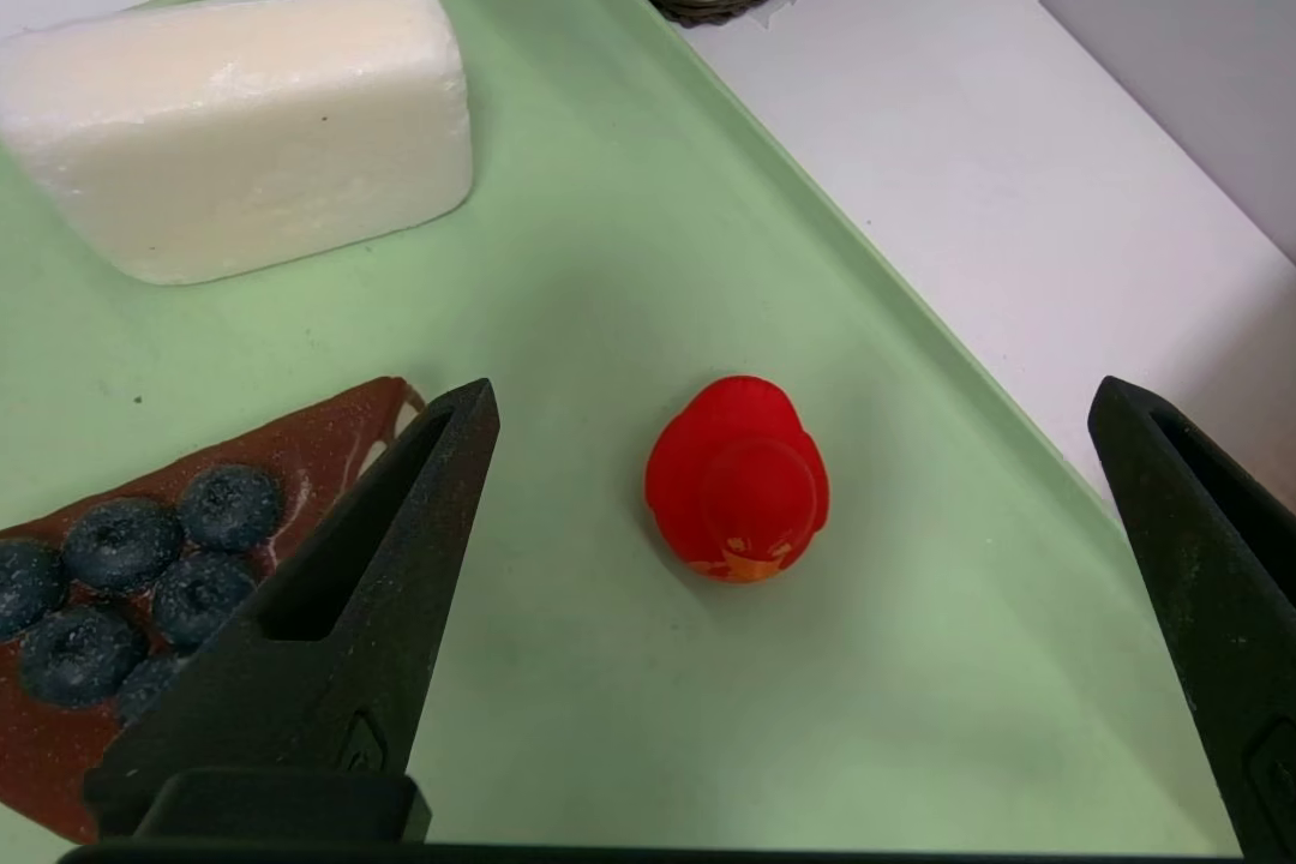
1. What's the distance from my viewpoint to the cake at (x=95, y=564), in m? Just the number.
0.124
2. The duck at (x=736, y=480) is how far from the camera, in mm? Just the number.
171
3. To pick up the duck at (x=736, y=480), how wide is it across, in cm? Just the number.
4.4
